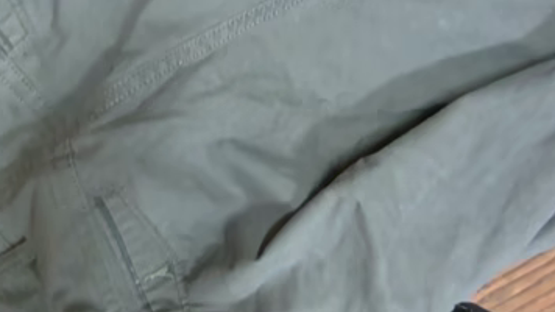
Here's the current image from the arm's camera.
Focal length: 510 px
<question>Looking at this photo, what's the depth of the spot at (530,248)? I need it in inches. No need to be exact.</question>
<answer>About 13 in</answer>
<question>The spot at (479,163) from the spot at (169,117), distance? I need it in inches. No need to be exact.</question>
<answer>About 7 in</answer>
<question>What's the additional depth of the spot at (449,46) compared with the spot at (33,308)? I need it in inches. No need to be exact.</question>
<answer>About 2 in</answer>
